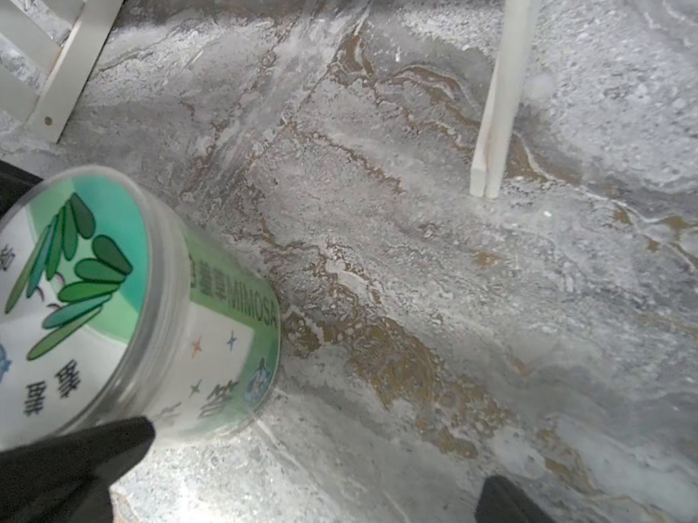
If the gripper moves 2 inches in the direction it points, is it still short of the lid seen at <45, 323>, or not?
Nope

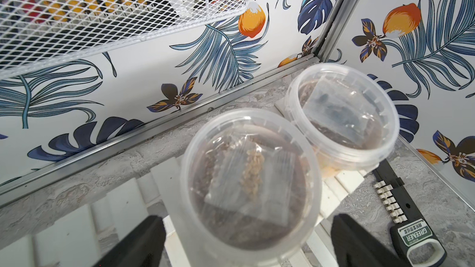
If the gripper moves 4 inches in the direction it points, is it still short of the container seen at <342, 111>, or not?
Nope

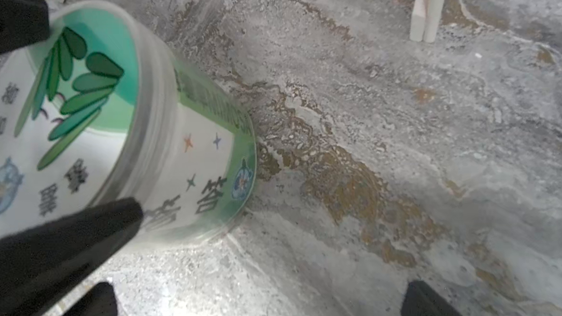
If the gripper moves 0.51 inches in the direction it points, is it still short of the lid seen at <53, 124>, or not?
Yep

